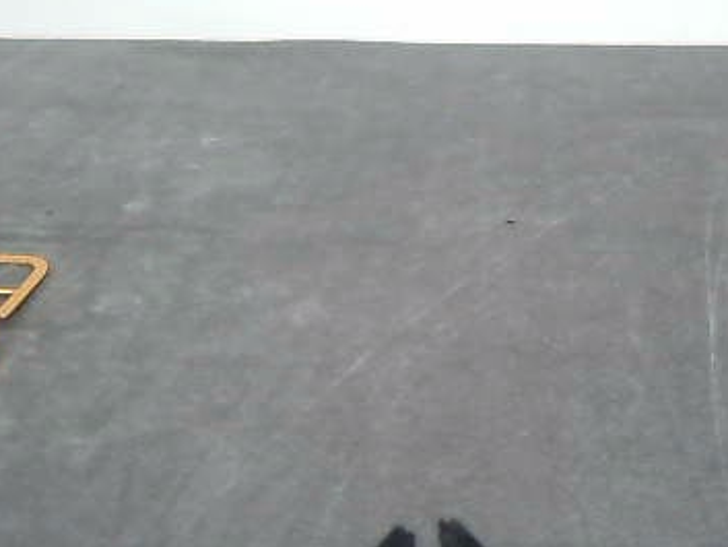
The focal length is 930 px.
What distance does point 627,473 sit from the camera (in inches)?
11.63

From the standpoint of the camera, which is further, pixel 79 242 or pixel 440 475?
pixel 79 242

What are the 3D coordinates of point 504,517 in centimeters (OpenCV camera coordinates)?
(4.3, 7.5, 28.0)

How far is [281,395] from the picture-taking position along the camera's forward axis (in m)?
0.338

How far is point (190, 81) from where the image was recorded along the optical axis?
2.091 ft

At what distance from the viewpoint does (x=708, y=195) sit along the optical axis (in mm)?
469

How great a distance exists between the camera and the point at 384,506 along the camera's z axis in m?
0.287

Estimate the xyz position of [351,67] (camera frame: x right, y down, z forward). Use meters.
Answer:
(-0.008, -0.142, 0.658)

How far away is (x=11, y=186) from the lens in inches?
19.66

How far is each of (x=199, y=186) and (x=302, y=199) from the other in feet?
0.185

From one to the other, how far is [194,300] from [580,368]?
0.532 ft

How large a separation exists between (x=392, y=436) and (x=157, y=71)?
418 millimetres

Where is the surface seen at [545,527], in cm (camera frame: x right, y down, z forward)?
(5.5, 7.7, 27.6)

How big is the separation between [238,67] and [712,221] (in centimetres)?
35.5

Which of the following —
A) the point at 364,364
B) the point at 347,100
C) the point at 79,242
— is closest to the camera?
the point at 364,364

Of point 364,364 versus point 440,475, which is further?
point 364,364

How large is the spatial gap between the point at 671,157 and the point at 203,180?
25.4 centimetres

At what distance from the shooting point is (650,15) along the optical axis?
0.673 meters

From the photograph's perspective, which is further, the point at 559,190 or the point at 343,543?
the point at 559,190

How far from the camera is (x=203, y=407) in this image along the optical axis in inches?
13.14

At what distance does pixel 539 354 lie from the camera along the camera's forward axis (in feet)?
1.163

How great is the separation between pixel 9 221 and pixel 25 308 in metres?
0.086

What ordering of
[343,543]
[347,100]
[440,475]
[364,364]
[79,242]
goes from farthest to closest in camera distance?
[347,100] → [79,242] → [364,364] → [440,475] → [343,543]
